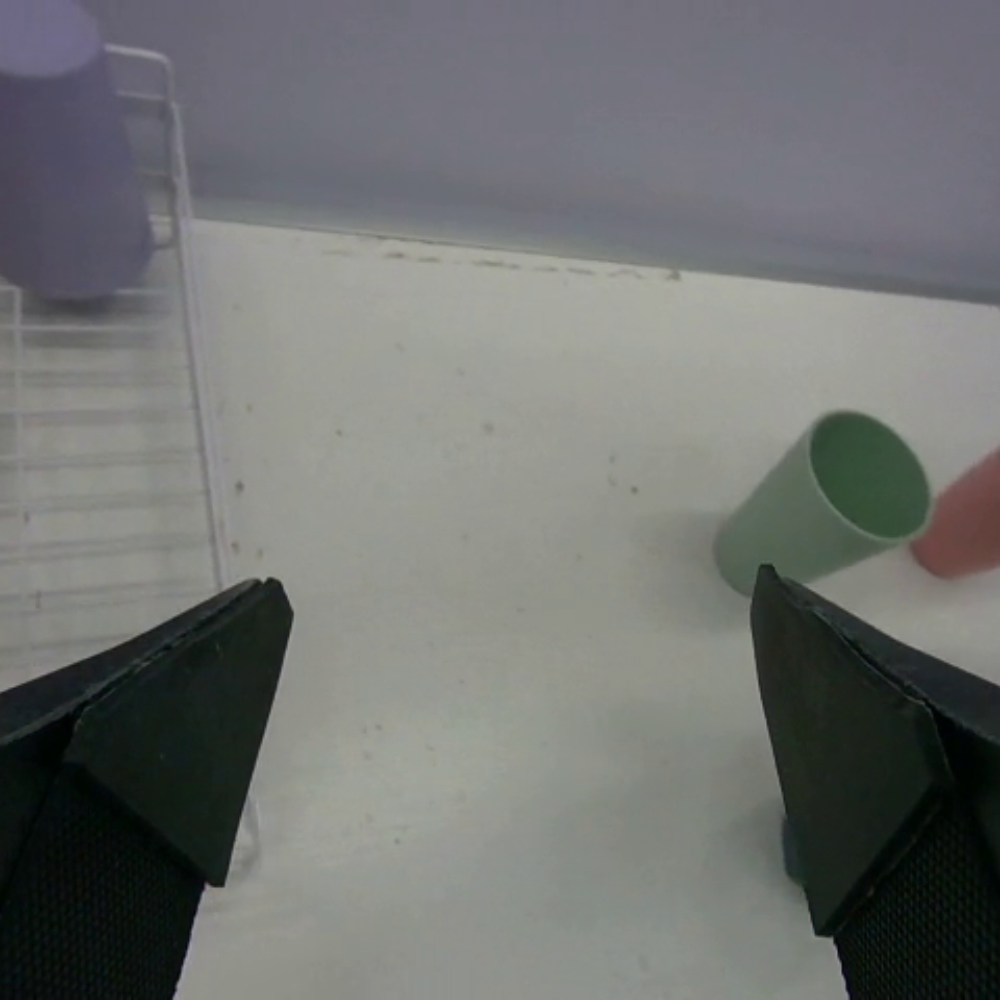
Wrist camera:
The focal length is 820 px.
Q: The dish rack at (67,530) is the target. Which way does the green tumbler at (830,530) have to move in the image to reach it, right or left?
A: left
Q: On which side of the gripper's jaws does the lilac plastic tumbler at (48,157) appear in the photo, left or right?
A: left
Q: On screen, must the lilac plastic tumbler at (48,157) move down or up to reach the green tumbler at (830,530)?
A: down
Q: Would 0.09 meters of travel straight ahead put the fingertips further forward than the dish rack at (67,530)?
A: No.
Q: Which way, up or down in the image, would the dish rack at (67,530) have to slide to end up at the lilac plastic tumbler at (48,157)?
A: up
